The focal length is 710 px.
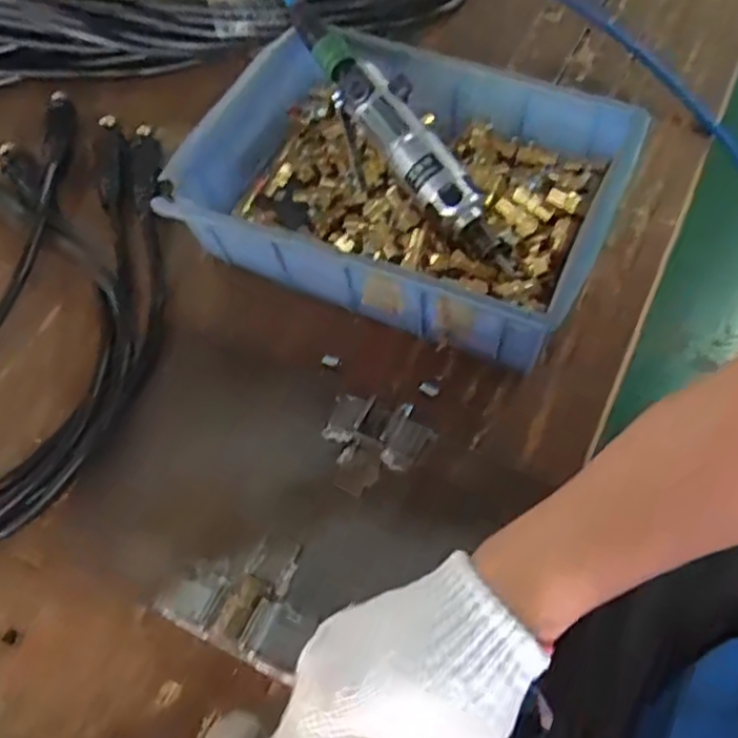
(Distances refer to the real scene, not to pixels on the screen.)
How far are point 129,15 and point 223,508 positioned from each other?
48.7 centimetres

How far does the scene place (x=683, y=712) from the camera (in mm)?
451

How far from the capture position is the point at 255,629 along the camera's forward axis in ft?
1.327

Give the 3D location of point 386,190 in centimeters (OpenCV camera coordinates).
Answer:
(1.3, -13.8, 55.0)

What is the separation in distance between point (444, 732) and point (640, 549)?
13.6cm

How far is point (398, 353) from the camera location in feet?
1.691

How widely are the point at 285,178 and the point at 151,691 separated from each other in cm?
38.6

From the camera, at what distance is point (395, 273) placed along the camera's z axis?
44.4 cm

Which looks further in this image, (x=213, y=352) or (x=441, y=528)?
(x=213, y=352)

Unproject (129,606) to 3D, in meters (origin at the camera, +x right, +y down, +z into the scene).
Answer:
(-0.145, 0.143, 0.428)

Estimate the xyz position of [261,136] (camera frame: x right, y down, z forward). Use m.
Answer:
(-0.091, -0.196, 0.595)

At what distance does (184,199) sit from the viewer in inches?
19.94

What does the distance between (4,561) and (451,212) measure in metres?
0.372

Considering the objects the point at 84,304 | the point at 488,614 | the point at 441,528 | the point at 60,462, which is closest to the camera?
the point at 488,614

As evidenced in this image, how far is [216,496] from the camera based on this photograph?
1.463ft

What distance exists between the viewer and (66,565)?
1.462ft

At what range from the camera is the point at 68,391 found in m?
0.525

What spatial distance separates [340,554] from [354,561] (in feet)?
0.033

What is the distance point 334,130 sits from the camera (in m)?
0.587

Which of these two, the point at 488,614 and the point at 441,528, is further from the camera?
the point at 441,528

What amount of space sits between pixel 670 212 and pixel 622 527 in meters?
0.323

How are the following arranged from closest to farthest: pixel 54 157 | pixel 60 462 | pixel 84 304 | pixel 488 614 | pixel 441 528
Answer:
pixel 488 614 → pixel 441 528 → pixel 60 462 → pixel 84 304 → pixel 54 157

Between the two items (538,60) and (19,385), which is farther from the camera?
(538,60)
